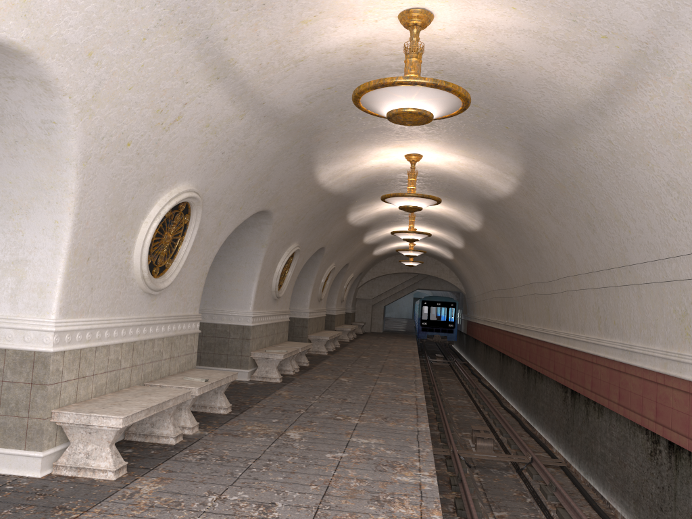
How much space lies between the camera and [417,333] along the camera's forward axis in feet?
116

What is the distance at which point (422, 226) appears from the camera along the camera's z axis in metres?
18.8

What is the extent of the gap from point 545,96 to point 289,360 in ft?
25.1

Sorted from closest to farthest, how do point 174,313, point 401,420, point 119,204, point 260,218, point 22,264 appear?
point 22,264 → point 119,204 → point 174,313 → point 401,420 → point 260,218

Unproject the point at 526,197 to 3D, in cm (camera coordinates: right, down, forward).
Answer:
(291, -99, 964)

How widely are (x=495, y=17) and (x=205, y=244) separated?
447 cm

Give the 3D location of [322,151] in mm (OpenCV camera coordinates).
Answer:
(-345, -1559, 8611)

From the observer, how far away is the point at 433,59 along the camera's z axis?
237 inches

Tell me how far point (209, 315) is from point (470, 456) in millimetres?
5149

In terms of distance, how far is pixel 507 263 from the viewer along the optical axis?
1496 cm

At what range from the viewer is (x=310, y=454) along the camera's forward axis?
19.4ft

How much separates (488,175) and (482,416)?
24.2 ft

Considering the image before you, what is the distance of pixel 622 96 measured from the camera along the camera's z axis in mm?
5123

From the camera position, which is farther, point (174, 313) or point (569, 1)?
point (174, 313)

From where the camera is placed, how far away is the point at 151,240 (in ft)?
19.5

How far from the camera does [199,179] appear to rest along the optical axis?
6.51 metres

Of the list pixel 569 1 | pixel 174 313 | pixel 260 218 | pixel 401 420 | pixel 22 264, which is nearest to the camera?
pixel 569 1

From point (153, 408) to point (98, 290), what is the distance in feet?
3.83

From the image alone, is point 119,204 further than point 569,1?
Yes

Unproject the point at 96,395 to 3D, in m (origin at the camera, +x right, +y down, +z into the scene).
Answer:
(-2.29, 1.25, 5.49)

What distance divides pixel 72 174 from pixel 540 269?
9.44m

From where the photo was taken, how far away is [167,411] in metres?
6.01

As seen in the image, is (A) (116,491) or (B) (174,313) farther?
(B) (174,313)
